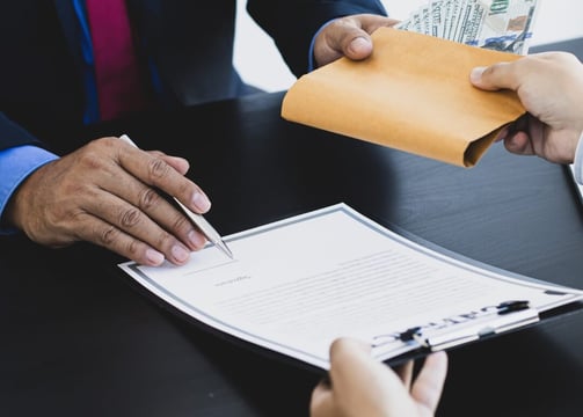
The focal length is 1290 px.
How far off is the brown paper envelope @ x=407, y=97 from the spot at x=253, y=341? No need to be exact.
~0.27 m
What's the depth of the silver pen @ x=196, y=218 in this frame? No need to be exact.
~1.10 m
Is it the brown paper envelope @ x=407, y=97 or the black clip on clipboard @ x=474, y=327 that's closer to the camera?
the black clip on clipboard
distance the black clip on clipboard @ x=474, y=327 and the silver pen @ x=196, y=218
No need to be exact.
~0.29 m
